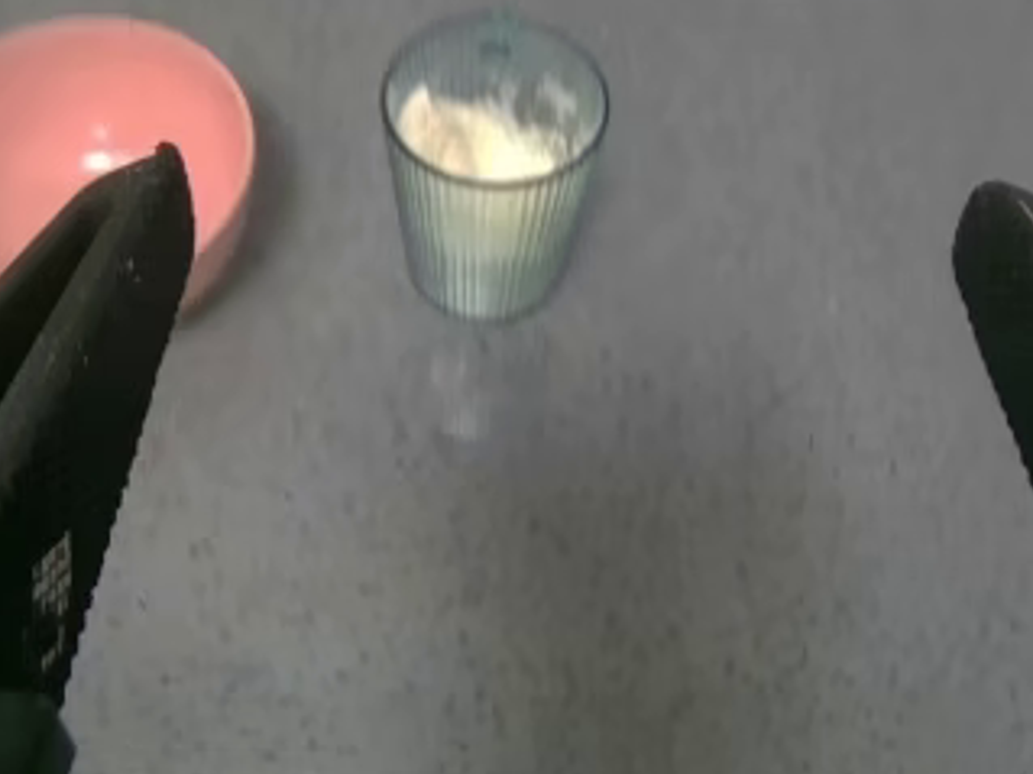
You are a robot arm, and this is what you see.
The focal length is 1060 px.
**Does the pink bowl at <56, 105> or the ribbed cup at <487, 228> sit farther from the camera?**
pink bowl

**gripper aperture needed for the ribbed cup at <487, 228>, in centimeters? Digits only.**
7

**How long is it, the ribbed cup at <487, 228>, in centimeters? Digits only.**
12

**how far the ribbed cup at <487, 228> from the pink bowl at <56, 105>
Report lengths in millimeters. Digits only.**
207

